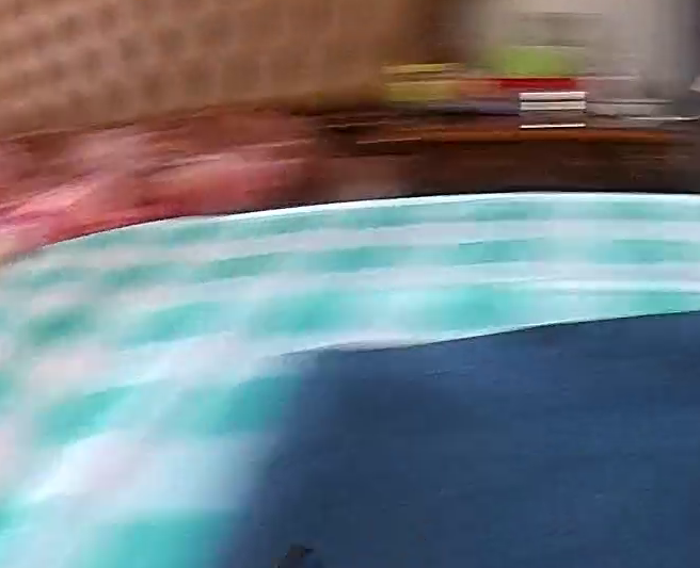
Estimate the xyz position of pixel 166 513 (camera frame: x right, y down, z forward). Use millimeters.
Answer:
(-84, 94, 268)

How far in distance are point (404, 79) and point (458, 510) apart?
144.6 centimetres

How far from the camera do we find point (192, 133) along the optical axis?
1347 mm

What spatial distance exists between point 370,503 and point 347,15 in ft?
4.883

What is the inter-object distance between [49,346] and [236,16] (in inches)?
52.87

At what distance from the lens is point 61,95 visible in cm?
178.3

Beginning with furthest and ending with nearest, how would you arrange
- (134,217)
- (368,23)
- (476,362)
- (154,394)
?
(368,23)
(134,217)
(154,394)
(476,362)

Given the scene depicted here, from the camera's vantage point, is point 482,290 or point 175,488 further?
point 482,290

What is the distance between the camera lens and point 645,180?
116.4 centimetres

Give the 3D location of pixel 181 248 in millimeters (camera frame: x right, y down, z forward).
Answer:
(-168, -38, 642)

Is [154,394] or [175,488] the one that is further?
[154,394]

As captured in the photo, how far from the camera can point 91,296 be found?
555mm

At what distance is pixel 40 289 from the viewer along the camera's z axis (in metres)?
0.602

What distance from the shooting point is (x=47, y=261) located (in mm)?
689

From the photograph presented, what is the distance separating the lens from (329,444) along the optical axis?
0.278 metres

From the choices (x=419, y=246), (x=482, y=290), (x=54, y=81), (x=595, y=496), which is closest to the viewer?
(x=595, y=496)

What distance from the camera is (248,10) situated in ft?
5.186

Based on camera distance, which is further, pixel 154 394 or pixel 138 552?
pixel 154 394

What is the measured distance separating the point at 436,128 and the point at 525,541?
1.127 meters

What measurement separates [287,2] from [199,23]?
0.249 meters

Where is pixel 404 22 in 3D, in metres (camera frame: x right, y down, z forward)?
(0.100, -0.629, 1.501)

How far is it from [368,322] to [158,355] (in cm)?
14.2

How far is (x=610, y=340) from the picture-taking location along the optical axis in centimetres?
31.6
